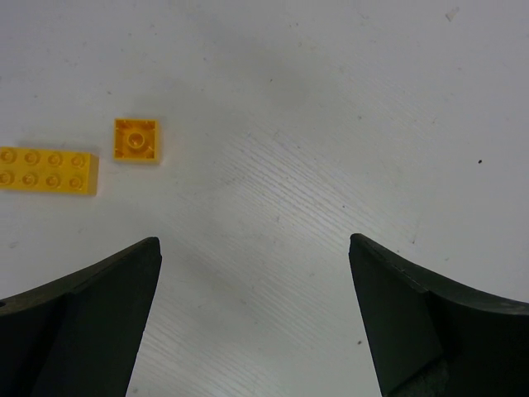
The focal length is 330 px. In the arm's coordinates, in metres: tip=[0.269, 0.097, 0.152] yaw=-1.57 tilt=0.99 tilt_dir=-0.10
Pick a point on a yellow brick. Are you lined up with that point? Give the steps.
Yellow brick: pixel (30, 169)
Going straight down, the gripper lands at: (237, 240)
Gap right in the image ≈ -0.155 m
Gap up in the image ≈ 0.053 m
Image right, in the arm's axes = (cos(yaw), sin(yaw)) = (cos(-1.57), sin(-1.57)) = (0.001, -1.000)
Image up, in the arm's axes = (-sin(yaw), cos(yaw)) = (1.000, 0.001)
Move = gap right × image right + gap up × image up = -0.155 × (0.001, -1.000) + 0.053 × (1.000, 0.001) = (0.053, 0.155) m
Target = tip + move = (0.269, 0.097) + (0.053, 0.155) = (0.322, 0.252) m
Length of the move = √(0.053² + 0.155²) = 0.164 m
Lined up (within 0.02 m)? 0.164 ≥ 0.02, so no
